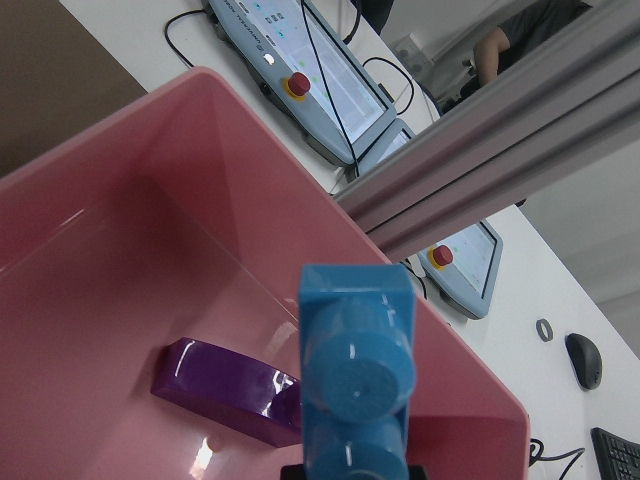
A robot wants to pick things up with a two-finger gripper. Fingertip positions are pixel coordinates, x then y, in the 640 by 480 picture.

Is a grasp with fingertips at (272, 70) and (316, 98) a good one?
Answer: Yes

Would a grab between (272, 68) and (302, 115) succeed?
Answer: No

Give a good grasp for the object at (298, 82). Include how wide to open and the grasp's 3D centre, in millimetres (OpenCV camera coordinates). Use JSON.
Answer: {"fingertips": [[277, 72], [312, 103]], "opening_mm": 61, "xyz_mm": [-34, -207, 623]}

